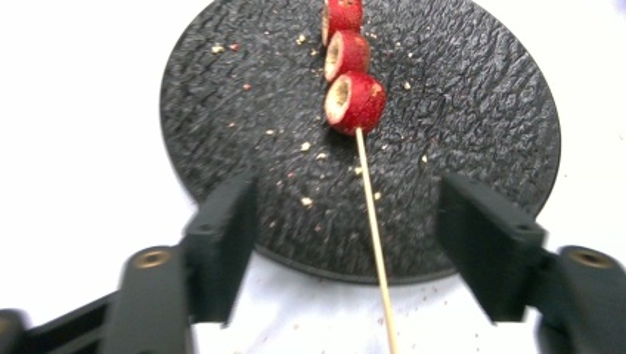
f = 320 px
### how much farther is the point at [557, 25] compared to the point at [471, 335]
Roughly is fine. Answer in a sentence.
The depth gap between the point at [471, 335] and the farther point at [557, 25] is 4in.

